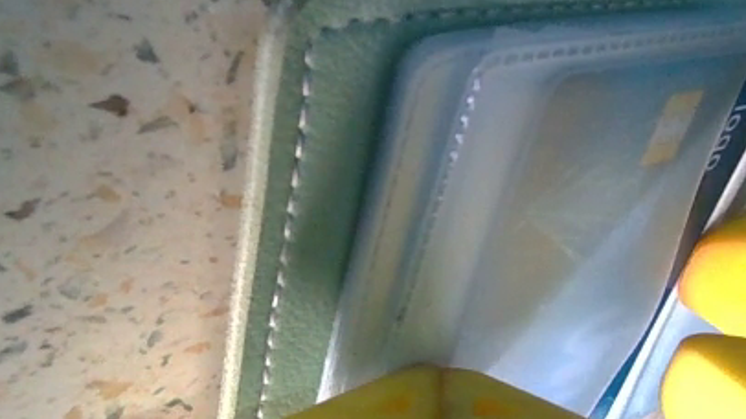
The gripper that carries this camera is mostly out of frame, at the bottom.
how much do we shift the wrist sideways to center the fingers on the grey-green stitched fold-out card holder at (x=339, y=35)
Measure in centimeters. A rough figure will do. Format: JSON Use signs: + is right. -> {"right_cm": -1}
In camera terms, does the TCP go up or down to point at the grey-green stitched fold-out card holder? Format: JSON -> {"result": "up"}
